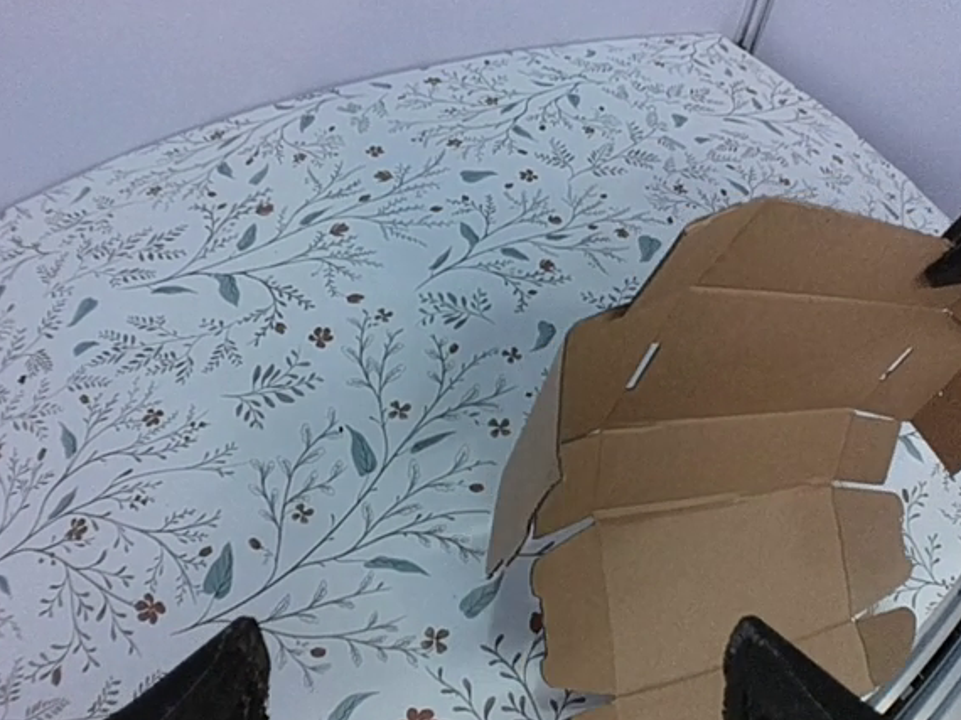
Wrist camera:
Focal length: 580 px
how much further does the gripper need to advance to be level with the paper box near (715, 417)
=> Around 164 millimeters forward.
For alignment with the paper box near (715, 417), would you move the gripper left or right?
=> Hmm, right.
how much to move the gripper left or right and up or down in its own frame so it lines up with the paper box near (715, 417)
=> Shift 104 millimeters right and 46 millimeters down.
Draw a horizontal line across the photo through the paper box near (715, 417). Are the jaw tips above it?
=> No.
